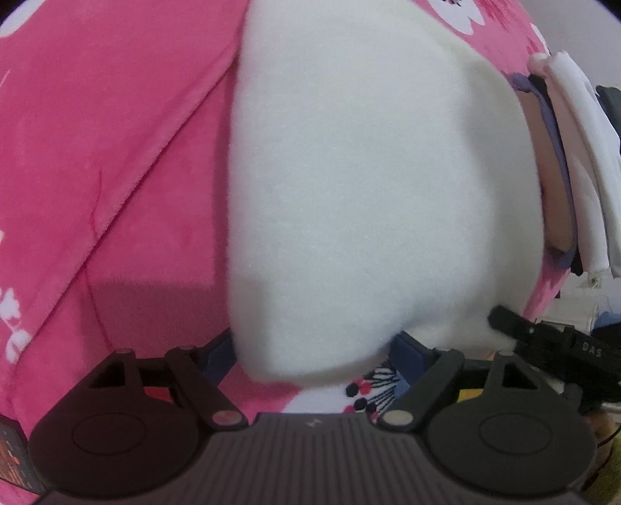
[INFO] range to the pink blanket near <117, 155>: 12.9 centimeters
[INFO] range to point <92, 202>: 12.4 centimeters
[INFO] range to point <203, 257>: 15.1 centimeters
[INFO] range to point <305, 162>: 11.6 centimeters
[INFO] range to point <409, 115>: 13.3 centimeters
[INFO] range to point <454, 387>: 7.8 centimeters
